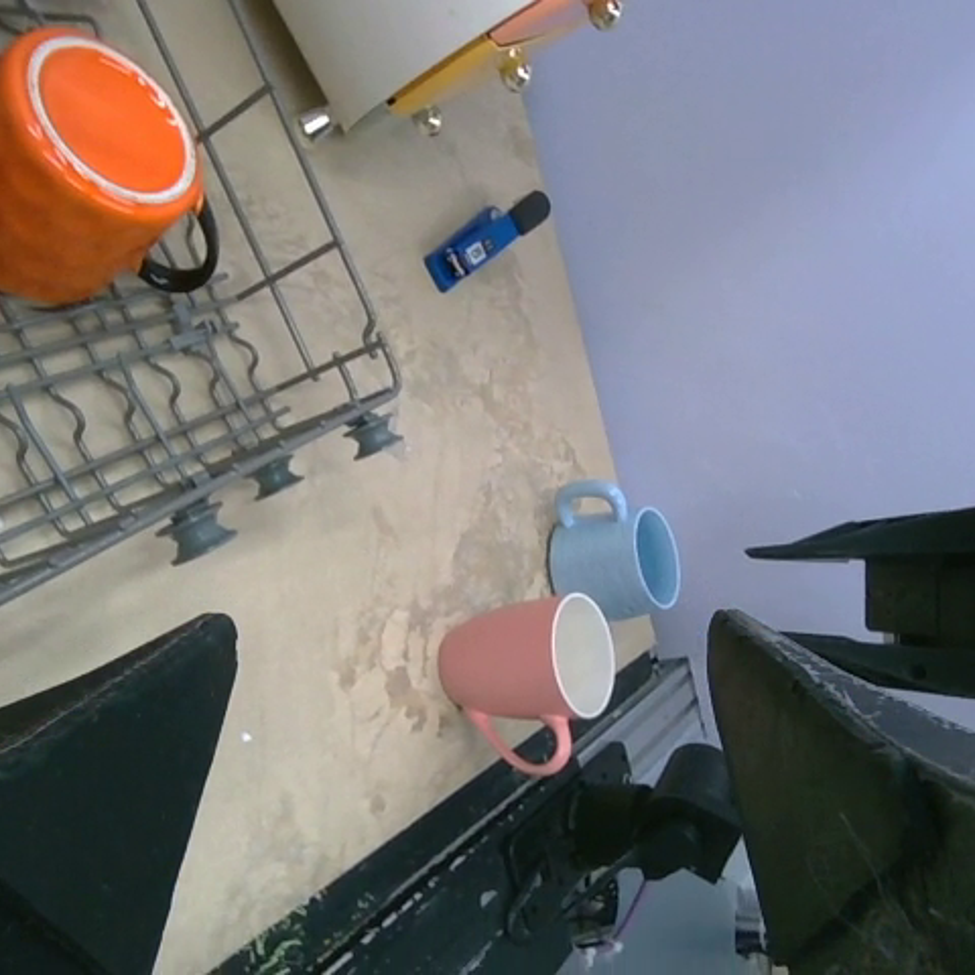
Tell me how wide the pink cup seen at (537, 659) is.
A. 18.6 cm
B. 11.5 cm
B.
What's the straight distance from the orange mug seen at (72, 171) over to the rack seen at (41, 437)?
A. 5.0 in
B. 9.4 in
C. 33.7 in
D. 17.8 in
A.
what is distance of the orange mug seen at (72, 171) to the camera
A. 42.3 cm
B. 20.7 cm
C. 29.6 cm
C.
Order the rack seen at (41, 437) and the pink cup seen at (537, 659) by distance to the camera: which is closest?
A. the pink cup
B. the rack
B.
